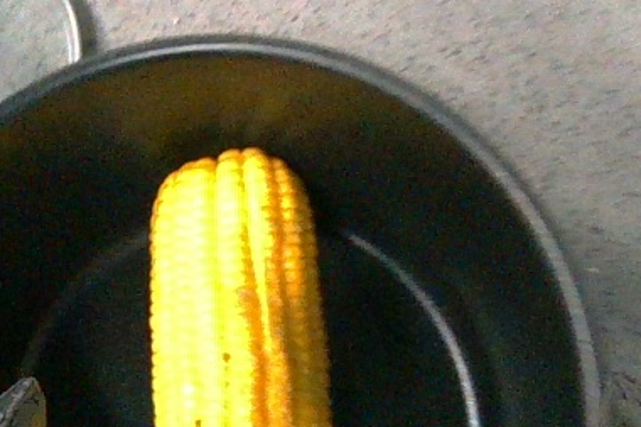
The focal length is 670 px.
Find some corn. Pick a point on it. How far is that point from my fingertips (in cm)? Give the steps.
Where the fingertips would meet: pixel (317, 395), depth ≈ 10.0 cm
Corn: pixel (240, 358), depth ≈ 17.5 cm
Forward = object depth - fingertip depth = 17.5 - 10.0 = 7.5 cm
Right of the fingertips ≈ -1.4 cm
Down from the fingertips ≈ 0.7 cm
Distance = √(forward² + right² + down²) = √(7.5² + (-1.4)² + 0.7²) = 7.7 cm
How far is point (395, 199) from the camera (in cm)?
20.3
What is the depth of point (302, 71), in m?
0.173
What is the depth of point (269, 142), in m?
0.206
